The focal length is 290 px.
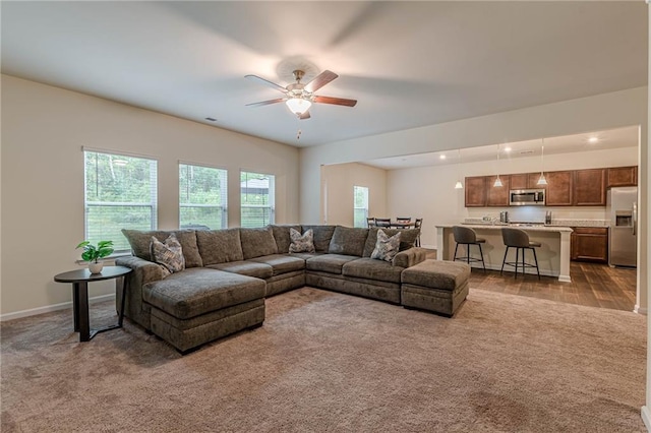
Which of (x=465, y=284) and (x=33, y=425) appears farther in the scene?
(x=465, y=284)

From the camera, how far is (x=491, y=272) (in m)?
5.69

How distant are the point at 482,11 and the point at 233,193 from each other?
4519 millimetres

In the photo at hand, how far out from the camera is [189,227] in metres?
4.86

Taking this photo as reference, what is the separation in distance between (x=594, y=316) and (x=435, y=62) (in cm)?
337

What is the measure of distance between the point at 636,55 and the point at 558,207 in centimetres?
573

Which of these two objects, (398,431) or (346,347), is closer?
(398,431)

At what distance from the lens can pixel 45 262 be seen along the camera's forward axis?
11.3 feet

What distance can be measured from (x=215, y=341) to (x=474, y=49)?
11.6 ft

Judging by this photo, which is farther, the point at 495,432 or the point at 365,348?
the point at 365,348

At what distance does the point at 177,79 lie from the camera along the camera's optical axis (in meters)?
3.25

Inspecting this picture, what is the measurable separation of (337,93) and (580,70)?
2549 millimetres

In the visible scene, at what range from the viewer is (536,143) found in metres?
6.11

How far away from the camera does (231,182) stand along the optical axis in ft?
17.7

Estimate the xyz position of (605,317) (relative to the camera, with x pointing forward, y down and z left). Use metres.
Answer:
(3.33, 1.15, -3.19)

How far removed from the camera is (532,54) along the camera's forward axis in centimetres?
268

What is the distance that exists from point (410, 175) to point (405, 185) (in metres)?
0.37

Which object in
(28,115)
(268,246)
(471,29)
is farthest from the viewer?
(268,246)

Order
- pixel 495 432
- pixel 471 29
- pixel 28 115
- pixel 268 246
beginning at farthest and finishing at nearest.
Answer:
1. pixel 268 246
2. pixel 28 115
3. pixel 471 29
4. pixel 495 432

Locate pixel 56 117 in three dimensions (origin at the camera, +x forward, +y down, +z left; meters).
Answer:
(3.50, -1.19, 3.22)

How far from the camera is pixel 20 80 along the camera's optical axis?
10.7ft

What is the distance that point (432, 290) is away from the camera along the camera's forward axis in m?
3.40

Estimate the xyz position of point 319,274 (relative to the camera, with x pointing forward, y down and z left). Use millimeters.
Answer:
(4477, 896, 86)
